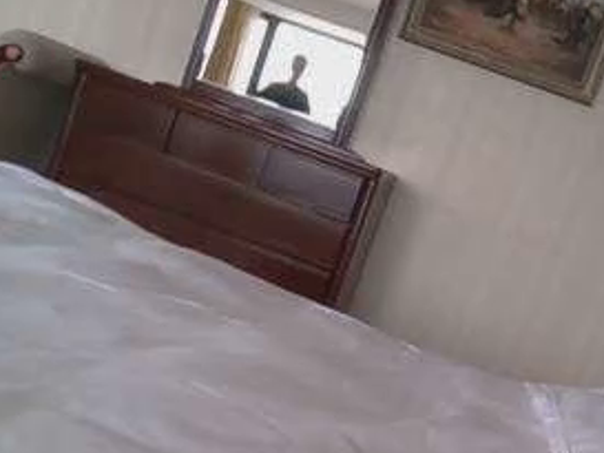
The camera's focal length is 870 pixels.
Does the spot at pixel x=100, y=266 appear deeper in the image than the spot at pixel x=596, y=321? Yes or no?

No.

What's the depth of the spot at pixel x=509, y=224 in this frame? Round it.

3.4 m.

What's the distance between the spot at pixel x=120, y=127 and the spot at pixel x=100, y=266? Round it.

2.1 m.

Which of these two is further from the camera: the spot at pixel x=596, y=290, the spot at pixel x=76, y=321?

The spot at pixel x=596, y=290.

